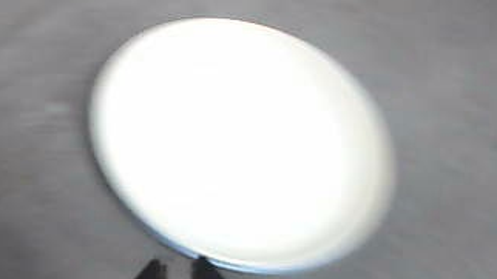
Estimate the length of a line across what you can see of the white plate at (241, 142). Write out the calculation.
Physical size ~ 23.0 cm
Edge pixels: (91, 93), (389, 198)
Size in pixels = sqrt((389 - 91)**2 + (198 - 93)**2) = 316 px
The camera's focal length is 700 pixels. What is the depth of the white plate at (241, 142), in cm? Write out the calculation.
Distance from the camera = focal length * physical size / size in pixels = 700 * 23.0 / 316 = 50.9 cm
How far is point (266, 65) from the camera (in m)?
0.54
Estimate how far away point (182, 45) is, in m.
0.54
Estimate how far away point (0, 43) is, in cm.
53.7
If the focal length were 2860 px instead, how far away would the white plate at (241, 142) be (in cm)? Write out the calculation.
Distance from the camera = focal length * physical size / size in pixels = 2860 * 23.0 / 316 = 208.2 cm
